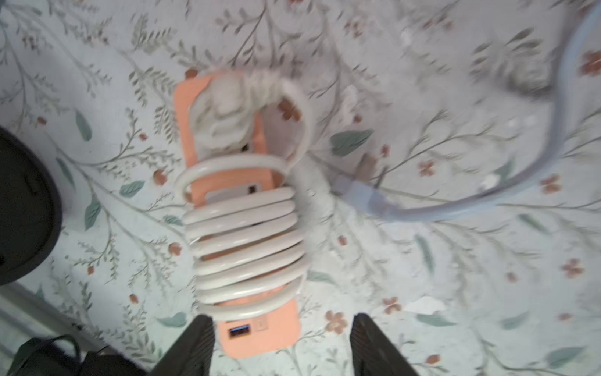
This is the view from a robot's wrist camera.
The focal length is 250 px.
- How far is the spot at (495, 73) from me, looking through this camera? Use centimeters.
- 17.5 cm
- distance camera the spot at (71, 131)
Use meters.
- 0.189 m
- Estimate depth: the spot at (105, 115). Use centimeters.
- 18.7 cm
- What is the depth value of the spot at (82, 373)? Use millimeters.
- 196 mm
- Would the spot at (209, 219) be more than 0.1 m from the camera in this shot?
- Yes
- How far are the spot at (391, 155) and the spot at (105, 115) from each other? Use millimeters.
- 222 mm
